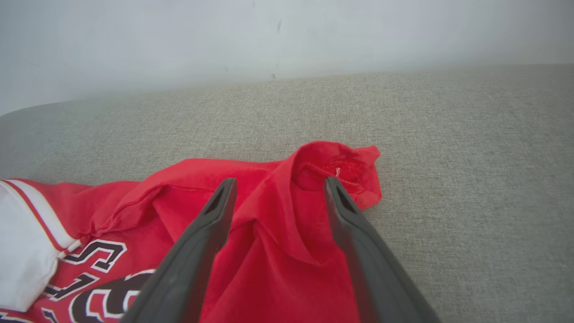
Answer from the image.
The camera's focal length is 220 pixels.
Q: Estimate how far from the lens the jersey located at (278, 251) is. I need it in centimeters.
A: 11.9 centimeters
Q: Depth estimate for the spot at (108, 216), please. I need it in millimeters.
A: 160 millimeters
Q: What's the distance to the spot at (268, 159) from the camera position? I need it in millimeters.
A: 189 millimeters
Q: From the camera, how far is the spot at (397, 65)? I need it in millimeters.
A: 360 millimeters
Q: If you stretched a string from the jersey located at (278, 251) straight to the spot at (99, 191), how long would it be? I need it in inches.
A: 6.5 inches
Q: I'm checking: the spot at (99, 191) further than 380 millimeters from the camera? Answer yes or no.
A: no
